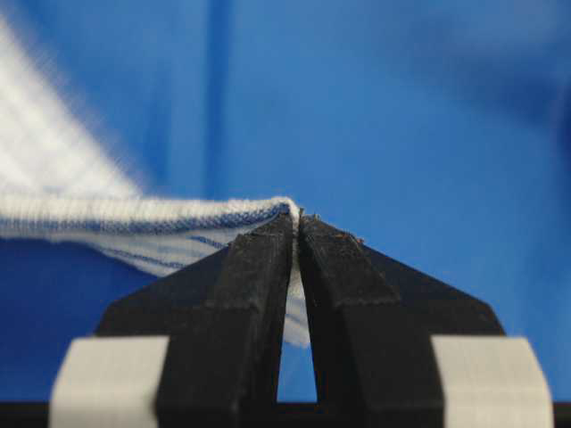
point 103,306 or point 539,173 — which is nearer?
point 103,306

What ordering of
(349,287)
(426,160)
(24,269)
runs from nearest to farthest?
(349,287), (24,269), (426,160)

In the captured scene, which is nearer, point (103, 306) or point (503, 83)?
point (103, 306)

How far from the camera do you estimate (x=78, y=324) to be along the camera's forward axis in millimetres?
267

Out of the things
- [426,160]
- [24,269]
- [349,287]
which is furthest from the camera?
[426,160]

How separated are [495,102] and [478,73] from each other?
21mm

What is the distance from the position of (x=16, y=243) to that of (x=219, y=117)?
0.119 m

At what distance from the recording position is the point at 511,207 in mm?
342

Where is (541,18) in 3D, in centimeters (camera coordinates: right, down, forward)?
(17.7, -12.8, 37.6)

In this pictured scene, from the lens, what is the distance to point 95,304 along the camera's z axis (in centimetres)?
27.1

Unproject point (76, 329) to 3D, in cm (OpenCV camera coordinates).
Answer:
(-9.4, 5.6, 26.7)

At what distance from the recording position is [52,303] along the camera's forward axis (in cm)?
26.6

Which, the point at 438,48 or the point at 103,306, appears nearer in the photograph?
the point at 103,306

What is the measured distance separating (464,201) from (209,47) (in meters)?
0.171

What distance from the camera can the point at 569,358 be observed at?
1.092ft

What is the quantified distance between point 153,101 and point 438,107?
16.9 centimetres

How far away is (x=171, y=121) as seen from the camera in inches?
11.62

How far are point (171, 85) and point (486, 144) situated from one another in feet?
0.627

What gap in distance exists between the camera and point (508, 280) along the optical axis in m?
0.331

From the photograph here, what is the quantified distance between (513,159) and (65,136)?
259mm

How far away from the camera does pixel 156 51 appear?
0.300 m

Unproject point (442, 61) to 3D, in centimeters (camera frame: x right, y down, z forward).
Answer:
(10.3, -9.1, 34.9)

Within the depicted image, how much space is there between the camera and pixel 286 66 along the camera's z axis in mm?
319
